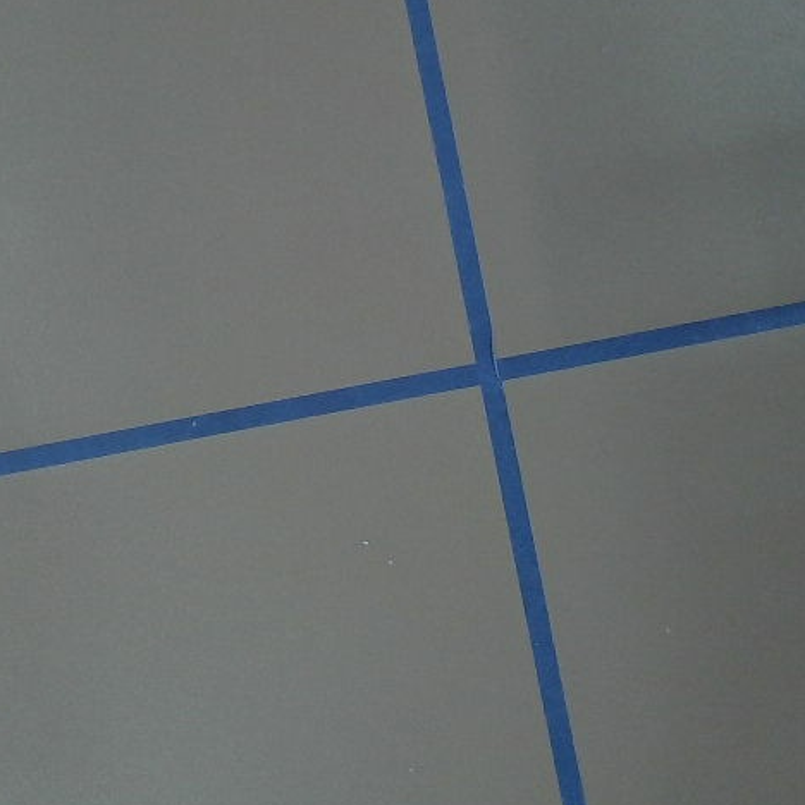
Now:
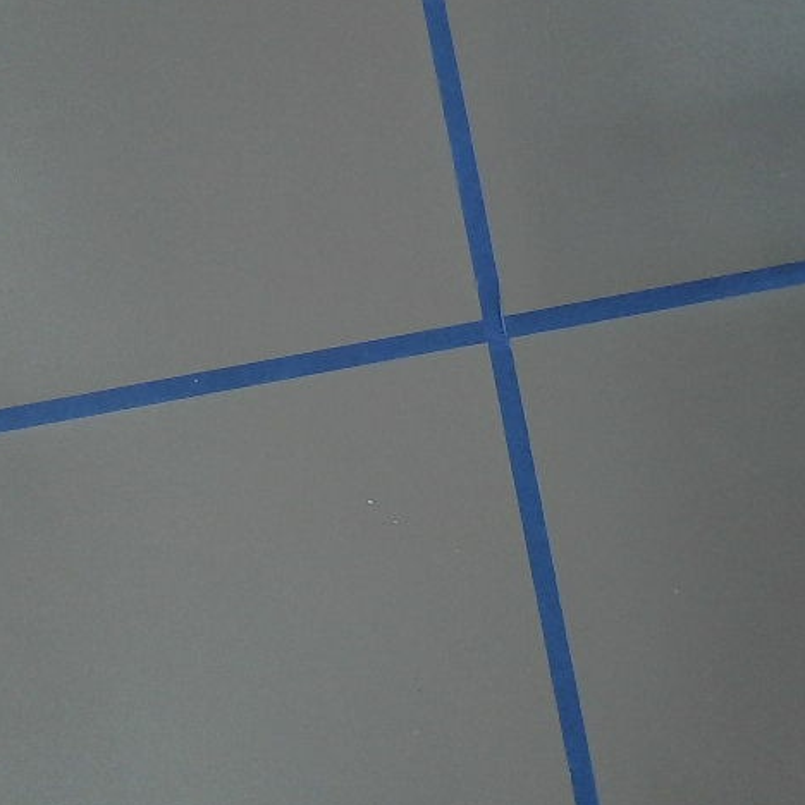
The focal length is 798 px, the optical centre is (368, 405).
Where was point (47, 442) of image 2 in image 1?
[48, 485]
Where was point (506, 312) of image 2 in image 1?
[499, 355]
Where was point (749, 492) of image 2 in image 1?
[740, 532]
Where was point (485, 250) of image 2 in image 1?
[478, 294]
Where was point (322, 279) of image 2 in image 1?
[318, 323]
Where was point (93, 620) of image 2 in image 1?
[94, 659]
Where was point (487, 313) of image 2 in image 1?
[480, 356]
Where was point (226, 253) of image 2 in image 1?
[223, 298]
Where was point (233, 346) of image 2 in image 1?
[230, 390]
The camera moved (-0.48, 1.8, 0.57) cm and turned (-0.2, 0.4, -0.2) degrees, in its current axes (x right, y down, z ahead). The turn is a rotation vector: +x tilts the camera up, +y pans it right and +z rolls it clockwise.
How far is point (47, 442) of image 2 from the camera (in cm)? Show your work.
Same point in image 1: (48, 485)
Lens distortion: small
With the camera's turn undone = (48, 485) rotated by (0.2, -0.4, 0.2) degrees = (41, 481)
Disparity in y = 481 − 442 = 39 px
Pixels from centre = 481 − 405 = 76 px
Depth = (focal length × move down − pixels from centre × move ahead) / disparity = (798 × 1.8 − 76 × 0.57) / 39 = (1436.4 − 43.32) / 39 = 1393.08 / 39 = 35.7 cm
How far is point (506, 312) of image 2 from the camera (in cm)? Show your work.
Same point in image 1: (499, 355)
Lens distortion: small
With the camera's turn undone = (499, 355) rotated by (0.2, -0.4, 0.2) degrees = (493, 353)
Disparity in y = 353 − 312 = 41 px
Pixels from centre = 353 − 405 = -52 px
Depth = (focal length × move down − pixels from centre × move ahead) / disparity = (798 × 1.8 − (-52) × 0.57) / 41 = (1436.4 − (-29.64)) / 41 = 1466.04 / 41 = 35.8 cm
